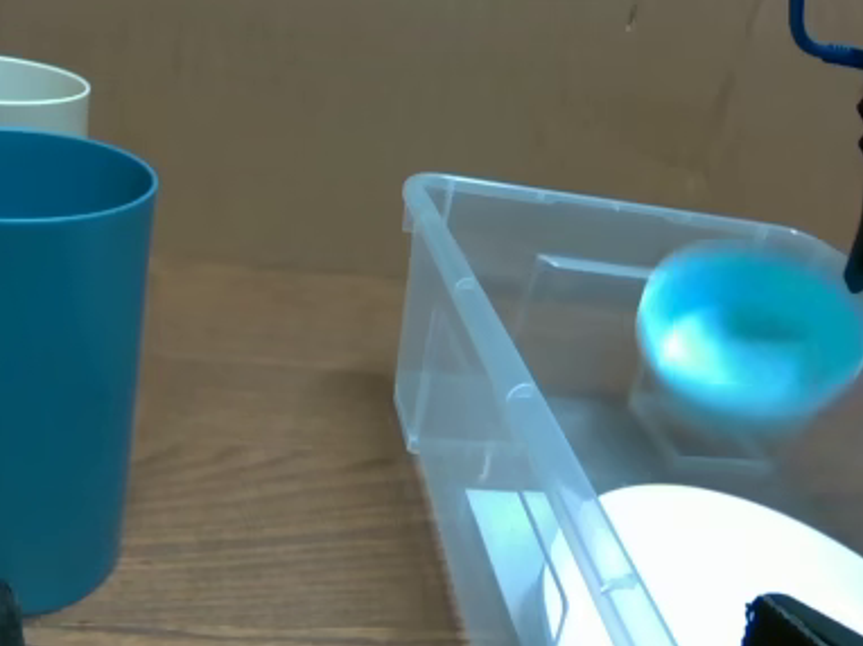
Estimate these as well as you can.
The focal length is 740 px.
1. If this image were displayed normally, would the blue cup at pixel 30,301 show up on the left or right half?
left
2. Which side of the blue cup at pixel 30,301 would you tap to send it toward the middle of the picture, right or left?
left
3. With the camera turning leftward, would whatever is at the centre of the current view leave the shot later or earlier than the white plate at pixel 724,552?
later
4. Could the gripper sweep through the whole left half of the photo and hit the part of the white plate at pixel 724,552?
no
